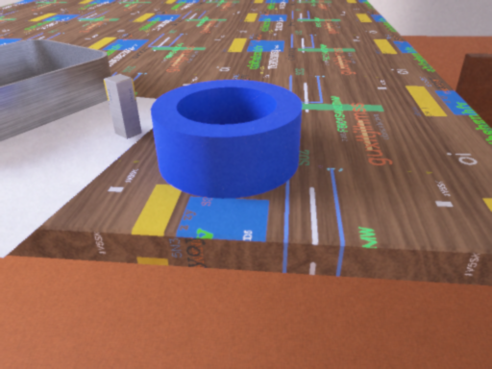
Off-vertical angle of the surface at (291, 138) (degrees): 0 degrees
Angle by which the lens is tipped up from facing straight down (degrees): 57 degrees
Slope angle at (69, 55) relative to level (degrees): 90 degrees
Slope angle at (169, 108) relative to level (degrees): 0 degrees
